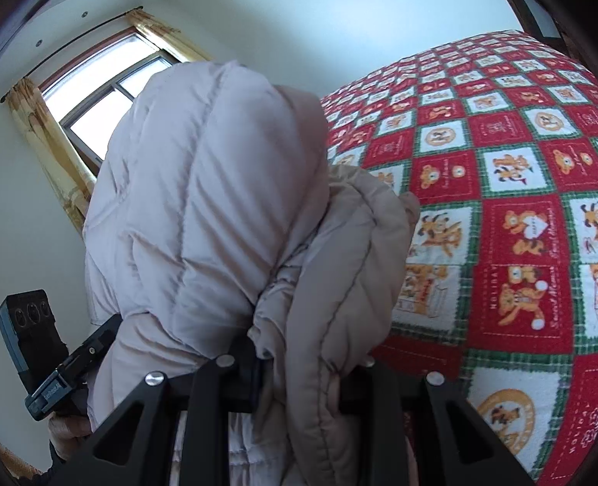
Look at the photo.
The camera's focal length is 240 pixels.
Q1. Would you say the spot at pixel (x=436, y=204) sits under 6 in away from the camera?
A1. no

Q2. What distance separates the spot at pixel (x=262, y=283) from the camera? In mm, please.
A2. 98 mm.

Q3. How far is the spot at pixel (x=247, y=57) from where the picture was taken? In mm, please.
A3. 1861 mm from the camera.

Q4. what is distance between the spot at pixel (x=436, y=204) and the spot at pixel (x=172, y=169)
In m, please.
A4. It's about 0.253 m.

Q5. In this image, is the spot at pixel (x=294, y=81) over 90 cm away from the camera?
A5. yes

